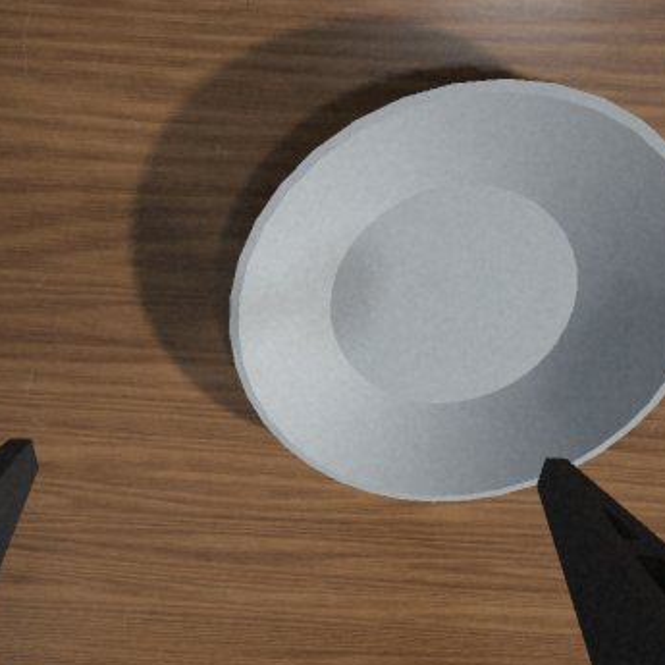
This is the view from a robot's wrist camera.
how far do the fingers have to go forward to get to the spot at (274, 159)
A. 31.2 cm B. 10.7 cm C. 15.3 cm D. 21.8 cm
B. 10.7 cm

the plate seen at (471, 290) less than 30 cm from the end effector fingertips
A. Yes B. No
A. Yes

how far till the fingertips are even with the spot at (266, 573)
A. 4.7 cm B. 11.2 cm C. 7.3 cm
B. 11.2 cm

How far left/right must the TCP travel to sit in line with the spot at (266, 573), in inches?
0.5 in to the left

